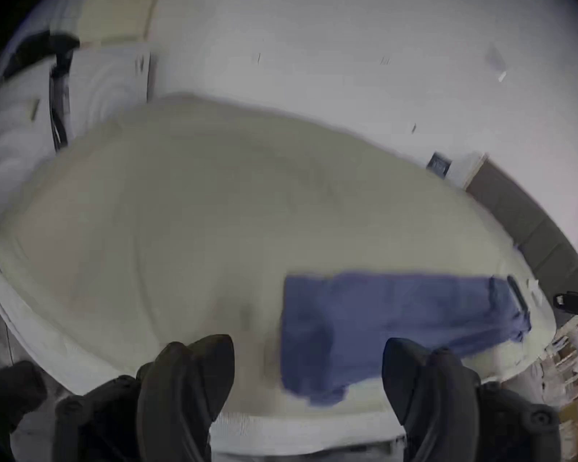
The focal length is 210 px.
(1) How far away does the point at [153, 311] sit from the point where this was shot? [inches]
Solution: 7 in
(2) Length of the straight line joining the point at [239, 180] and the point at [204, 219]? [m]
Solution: 0.12 m
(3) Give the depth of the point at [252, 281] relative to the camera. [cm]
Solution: 24 cm
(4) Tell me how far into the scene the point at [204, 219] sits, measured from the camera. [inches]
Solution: 11 in
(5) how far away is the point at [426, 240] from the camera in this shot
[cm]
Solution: 41 cm
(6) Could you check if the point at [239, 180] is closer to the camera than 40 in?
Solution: yep
